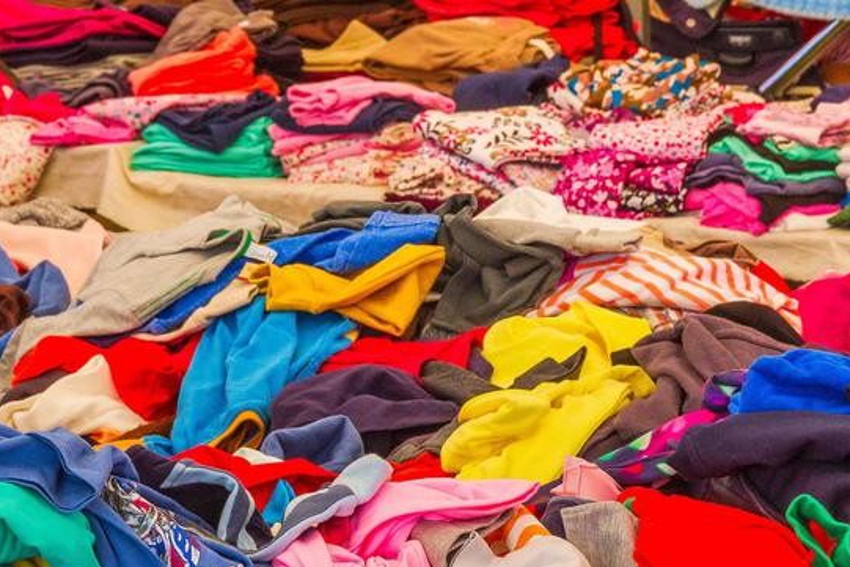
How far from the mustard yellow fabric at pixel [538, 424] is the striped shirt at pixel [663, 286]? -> ~0.61 m
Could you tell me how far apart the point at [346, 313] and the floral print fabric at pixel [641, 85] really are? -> ~1.34 m
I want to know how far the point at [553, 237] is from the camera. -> ~3.86 m
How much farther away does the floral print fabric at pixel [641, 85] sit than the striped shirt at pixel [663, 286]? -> ~1.09 m
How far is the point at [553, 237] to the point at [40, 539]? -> ~1.44 m
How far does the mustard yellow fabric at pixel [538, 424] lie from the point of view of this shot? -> ~3.25 m
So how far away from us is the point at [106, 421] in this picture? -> ~3.45 m
